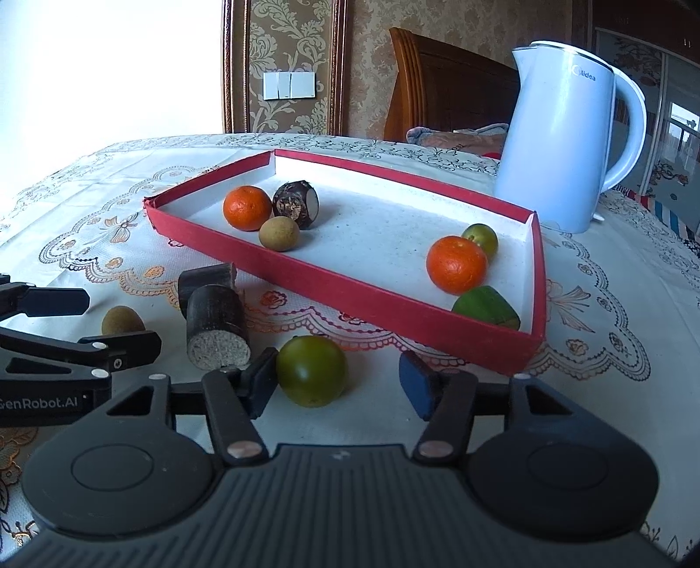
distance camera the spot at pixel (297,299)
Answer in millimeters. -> 212
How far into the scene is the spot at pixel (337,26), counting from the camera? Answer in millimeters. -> 850
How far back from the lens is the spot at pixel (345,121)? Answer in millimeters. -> 1122
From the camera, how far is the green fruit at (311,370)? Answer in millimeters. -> 132
